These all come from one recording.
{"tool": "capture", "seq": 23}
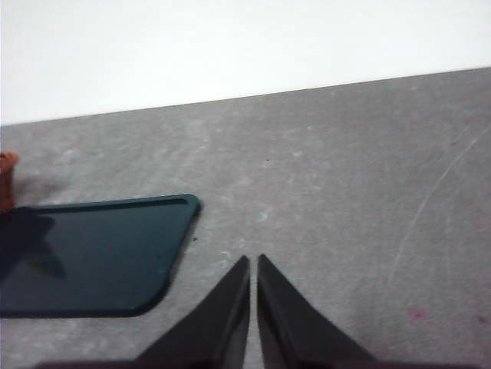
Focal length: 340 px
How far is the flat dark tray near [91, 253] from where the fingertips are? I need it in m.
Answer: 0.279
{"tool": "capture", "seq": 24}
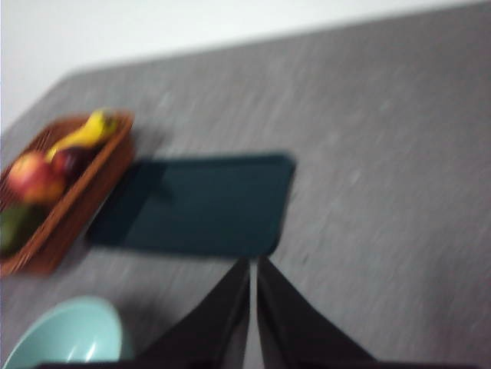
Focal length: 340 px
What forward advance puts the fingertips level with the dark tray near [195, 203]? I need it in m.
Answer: 0.299
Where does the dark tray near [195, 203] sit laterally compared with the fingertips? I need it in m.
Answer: 0.072 left
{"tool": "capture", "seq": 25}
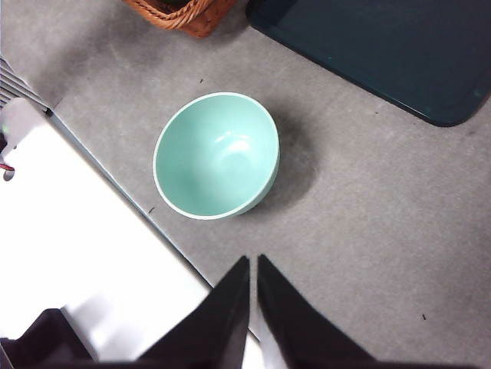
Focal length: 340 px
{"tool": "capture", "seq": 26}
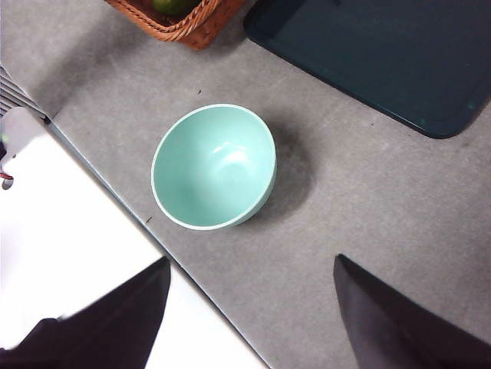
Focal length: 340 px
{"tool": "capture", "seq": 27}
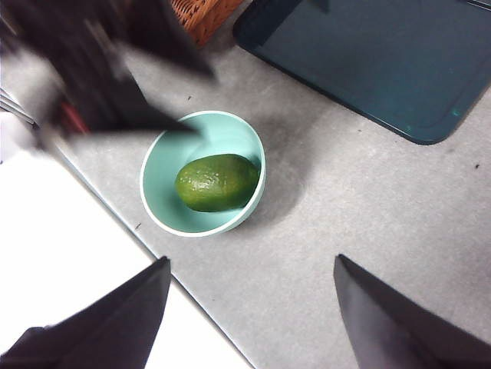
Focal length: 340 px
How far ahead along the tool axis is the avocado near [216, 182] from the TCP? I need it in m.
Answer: 0.181
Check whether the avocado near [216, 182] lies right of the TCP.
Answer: No.
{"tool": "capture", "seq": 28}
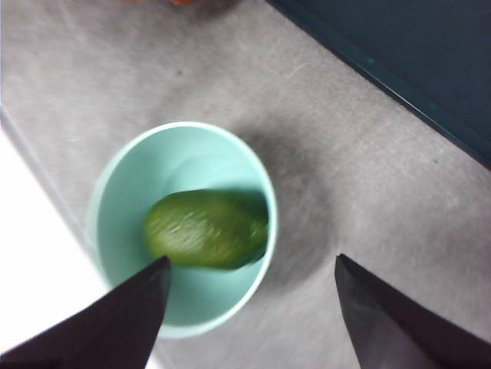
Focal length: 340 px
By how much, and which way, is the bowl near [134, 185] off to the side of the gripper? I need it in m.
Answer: 0.078 left
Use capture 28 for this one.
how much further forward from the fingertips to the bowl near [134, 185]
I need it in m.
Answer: 0.110
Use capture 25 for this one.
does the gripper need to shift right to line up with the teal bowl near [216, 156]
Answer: No.
